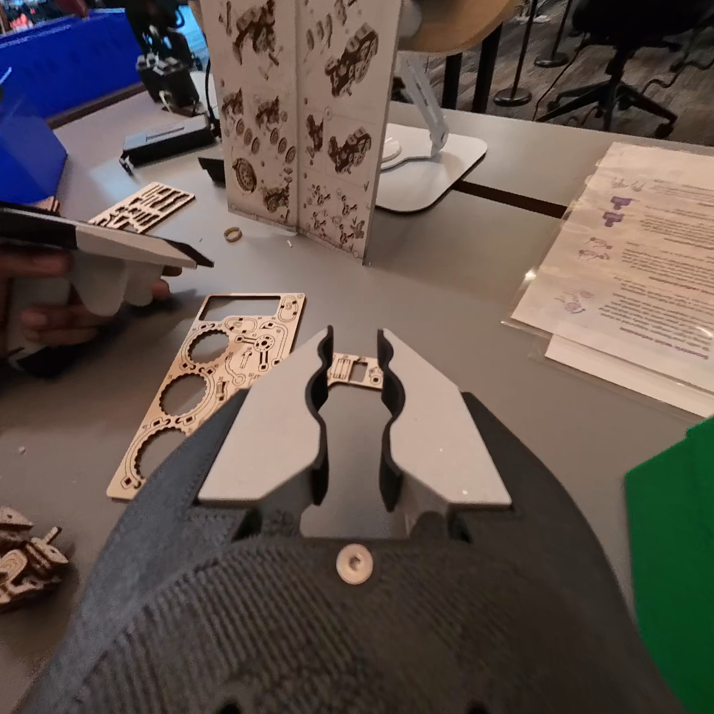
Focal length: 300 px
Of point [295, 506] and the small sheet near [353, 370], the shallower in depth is point [295, 506].
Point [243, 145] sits 27.5 centimetres from the camera.
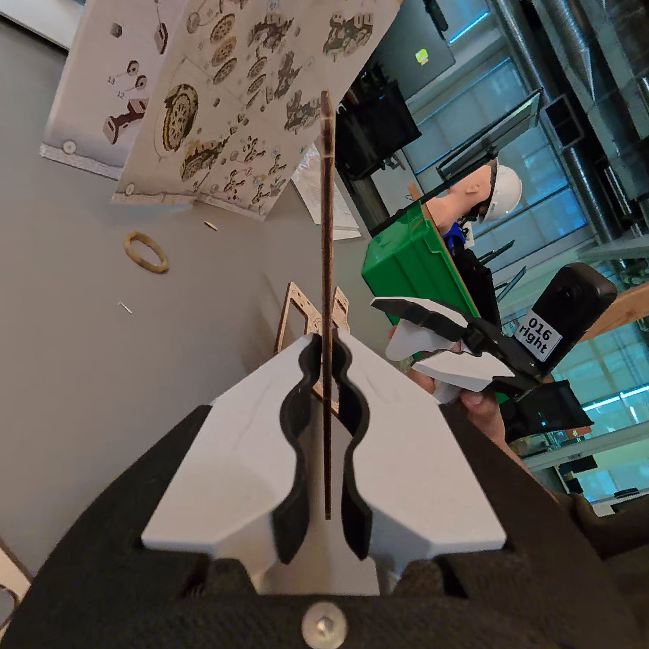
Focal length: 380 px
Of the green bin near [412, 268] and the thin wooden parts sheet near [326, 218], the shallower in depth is the thin wooden parts sheet.
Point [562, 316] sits 30.7 centimetres from the camera.
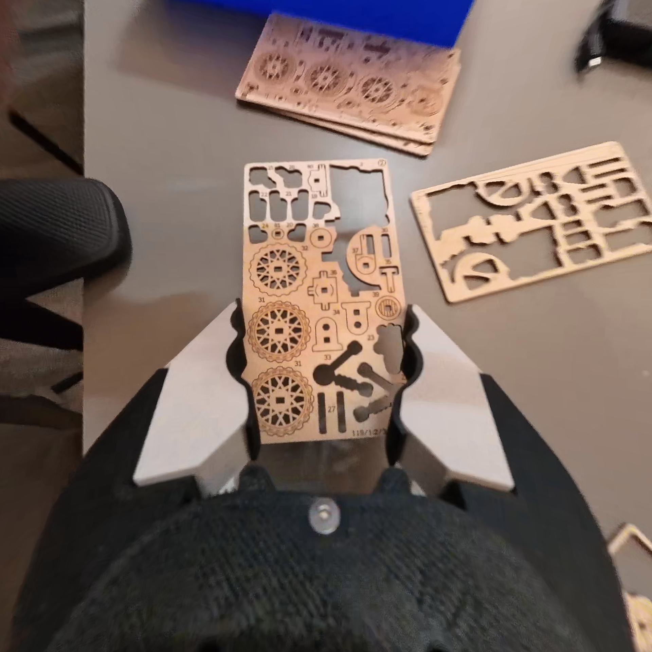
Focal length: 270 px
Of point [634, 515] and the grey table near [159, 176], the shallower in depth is point [634, 515].
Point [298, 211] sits 16.8 centimetres from the camera.
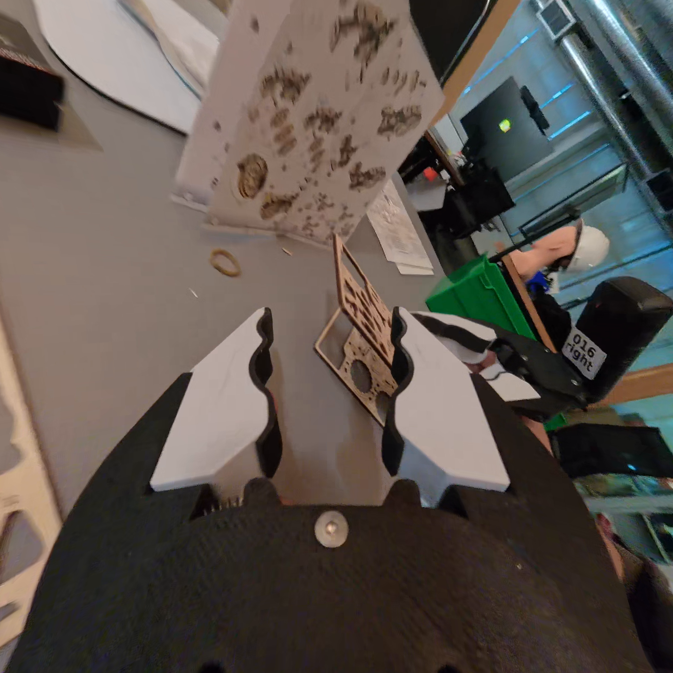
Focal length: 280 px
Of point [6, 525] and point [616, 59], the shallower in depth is point [6, 525].
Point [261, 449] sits 6.9 centimetres from the camera.
